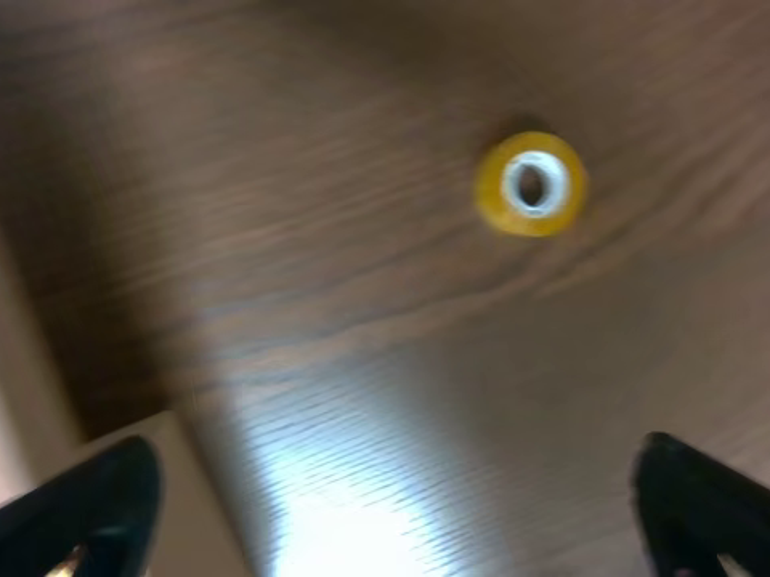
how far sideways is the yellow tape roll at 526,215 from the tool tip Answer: Right 72 millimeters
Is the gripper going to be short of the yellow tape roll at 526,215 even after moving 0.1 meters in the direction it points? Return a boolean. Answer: True
